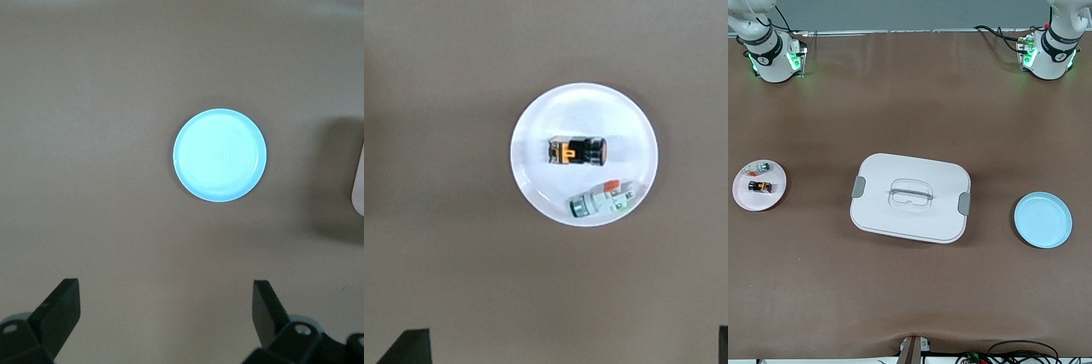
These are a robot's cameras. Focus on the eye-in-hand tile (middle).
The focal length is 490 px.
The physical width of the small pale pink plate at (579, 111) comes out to 18.7 cm.
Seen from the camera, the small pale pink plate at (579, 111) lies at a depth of 61.1 cm.
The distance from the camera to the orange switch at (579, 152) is 59.0 cm.
